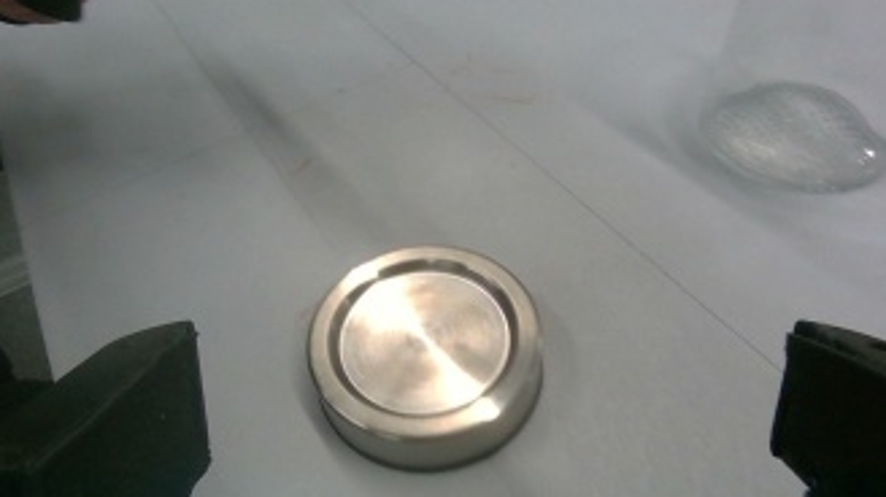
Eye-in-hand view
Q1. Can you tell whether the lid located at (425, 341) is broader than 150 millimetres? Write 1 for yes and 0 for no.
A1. 0

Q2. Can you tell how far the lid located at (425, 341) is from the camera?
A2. Around 178 millimetres

